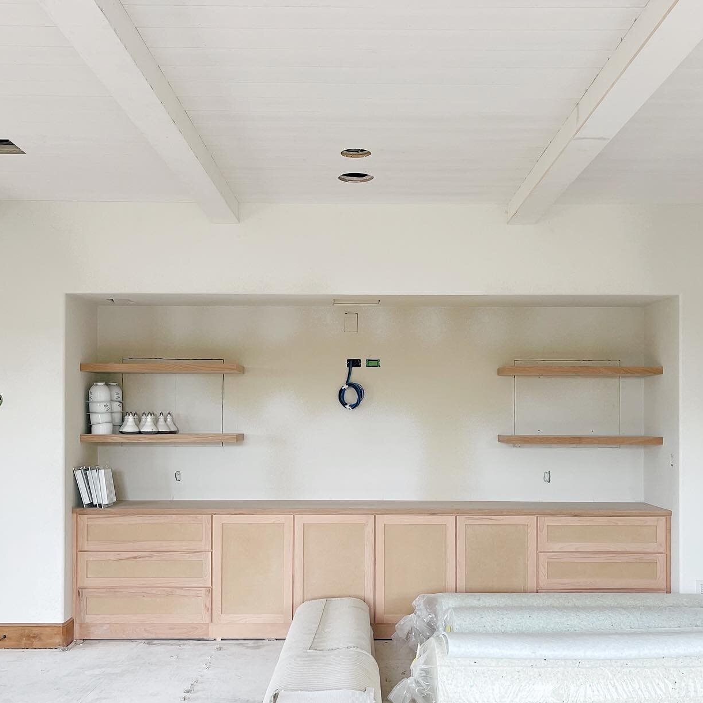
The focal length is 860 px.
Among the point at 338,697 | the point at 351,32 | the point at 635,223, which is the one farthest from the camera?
the point at 635,223

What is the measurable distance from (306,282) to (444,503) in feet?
5.83

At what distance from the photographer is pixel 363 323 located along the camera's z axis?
19.6 ft

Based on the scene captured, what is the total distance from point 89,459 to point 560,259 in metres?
3.31

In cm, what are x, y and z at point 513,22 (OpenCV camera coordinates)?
(51, -104, 269)

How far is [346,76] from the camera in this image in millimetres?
3156

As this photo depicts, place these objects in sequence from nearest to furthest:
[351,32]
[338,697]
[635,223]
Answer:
[351,32], [338,697], [635,223]

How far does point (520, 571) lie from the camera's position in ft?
17.6

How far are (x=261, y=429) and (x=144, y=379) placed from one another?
88 centimetres

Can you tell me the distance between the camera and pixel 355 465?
592 centimetres

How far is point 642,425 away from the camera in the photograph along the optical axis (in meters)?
5.88

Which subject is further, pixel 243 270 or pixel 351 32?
pixel 243 270

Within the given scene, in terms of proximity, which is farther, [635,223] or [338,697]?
[635,223]

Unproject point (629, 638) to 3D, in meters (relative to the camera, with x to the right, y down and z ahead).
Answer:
(1.30, 1.34, 4.00)

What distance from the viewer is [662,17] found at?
7.90 feet

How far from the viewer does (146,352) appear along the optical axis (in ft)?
19.6

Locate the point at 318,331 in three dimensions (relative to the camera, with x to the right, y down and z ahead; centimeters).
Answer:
(-23, -14, 597)

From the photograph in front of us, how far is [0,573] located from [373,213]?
312 centimetres

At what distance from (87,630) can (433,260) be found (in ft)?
10.2

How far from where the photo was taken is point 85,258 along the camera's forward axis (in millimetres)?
5272

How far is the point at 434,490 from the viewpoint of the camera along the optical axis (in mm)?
5879

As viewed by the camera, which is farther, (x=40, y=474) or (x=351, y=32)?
(x=40, y=474)

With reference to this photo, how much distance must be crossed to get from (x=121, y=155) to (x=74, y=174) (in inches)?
20.5
